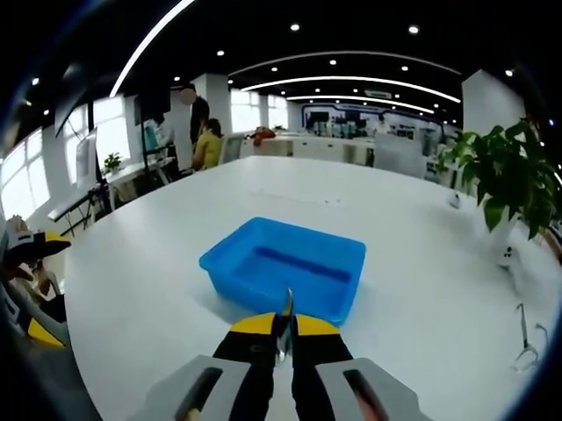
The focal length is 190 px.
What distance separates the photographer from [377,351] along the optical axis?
5.43 inches

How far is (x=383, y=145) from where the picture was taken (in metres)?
1.264

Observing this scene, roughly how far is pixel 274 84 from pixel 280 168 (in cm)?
507.5

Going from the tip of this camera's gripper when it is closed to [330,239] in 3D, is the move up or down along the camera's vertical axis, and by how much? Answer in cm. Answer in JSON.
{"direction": "up", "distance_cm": 4.1}

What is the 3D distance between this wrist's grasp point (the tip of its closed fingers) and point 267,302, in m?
0.048

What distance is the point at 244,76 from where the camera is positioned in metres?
3.566

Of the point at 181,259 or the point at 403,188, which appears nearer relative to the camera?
the point at 181,259

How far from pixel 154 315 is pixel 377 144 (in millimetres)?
1644

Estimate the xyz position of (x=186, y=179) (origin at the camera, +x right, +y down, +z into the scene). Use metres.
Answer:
(-0.439, -0.200, 0.740)

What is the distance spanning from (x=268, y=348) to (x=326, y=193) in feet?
1.610

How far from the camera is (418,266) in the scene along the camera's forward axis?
9.43 inches

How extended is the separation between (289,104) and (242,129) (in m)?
1.675

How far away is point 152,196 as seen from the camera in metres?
0.570

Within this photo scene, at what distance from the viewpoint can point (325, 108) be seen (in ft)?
15.203

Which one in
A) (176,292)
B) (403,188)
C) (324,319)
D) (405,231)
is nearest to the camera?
(324,319)

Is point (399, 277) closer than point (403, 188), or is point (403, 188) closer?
point (399, 277)

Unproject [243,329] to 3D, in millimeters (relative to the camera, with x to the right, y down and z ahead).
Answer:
(-19, 51, 78)

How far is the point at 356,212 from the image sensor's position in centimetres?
40.7

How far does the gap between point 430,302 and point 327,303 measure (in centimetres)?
15.0

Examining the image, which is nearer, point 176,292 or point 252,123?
point 176,292

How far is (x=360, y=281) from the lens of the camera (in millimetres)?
229

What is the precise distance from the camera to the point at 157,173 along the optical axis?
6.006ft

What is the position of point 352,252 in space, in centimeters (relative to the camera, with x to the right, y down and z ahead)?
(8.7, 3.6, 22.1)

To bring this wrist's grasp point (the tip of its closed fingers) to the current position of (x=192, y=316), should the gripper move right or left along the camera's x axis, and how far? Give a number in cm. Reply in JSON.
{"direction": "left", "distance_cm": 11.2}

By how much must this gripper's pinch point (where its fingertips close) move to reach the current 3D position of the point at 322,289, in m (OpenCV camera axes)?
(0.045, 0.021, 0.092)

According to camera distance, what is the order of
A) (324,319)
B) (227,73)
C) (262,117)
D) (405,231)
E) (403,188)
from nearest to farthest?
(324,319) → (405,231) → (403,188) → (227,73) → (262,117)

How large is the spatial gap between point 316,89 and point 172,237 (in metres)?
5.941
